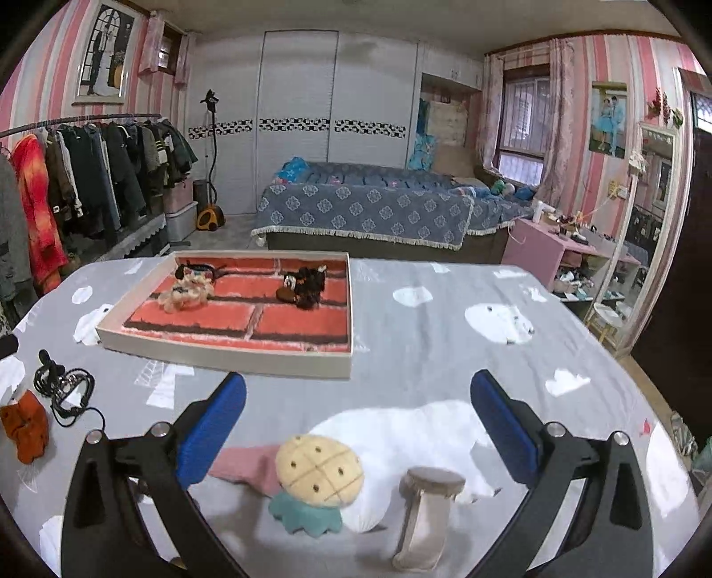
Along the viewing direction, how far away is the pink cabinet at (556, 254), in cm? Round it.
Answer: 132 cm
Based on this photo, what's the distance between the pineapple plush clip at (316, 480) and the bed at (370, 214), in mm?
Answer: 1533 mm
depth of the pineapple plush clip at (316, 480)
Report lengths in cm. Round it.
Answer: 14 cm
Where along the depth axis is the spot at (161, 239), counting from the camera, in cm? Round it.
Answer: 210 cm
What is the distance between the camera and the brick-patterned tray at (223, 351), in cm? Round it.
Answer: 24 cm
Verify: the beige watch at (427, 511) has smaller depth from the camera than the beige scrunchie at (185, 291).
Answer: yes
